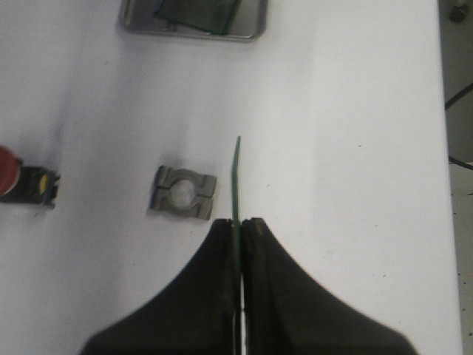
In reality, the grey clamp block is 5.1 cm wide.
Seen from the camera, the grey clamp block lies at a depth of 32.0 cm.
